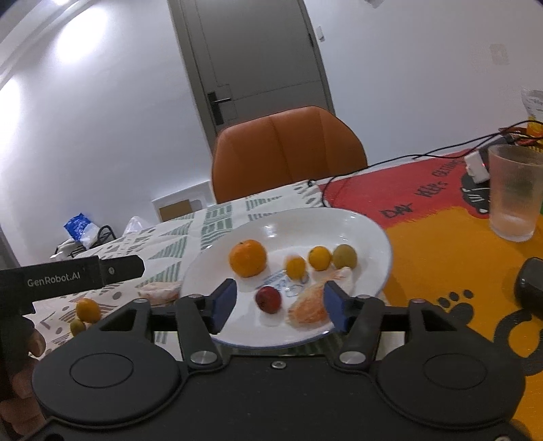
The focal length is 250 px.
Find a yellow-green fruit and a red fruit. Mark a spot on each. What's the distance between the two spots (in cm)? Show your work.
Yellow-green fruit: at (343, 256), depth ≈ 23.7 cm
Red fruit: at (268, 297), depth ≈ 21.6 cm
Offset across the image ≈ 7.9 cm
Depth offset = 23.7 - 21.6 = 2.1 cm
Distance = √(offset across the image² + depth offset²) = √(7.9² + 2.1²) = 8.2 cm
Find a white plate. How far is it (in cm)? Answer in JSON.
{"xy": [293, 231], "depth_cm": 31.5}
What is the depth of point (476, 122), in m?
0.512
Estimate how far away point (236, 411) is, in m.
0.040
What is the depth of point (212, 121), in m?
1.565
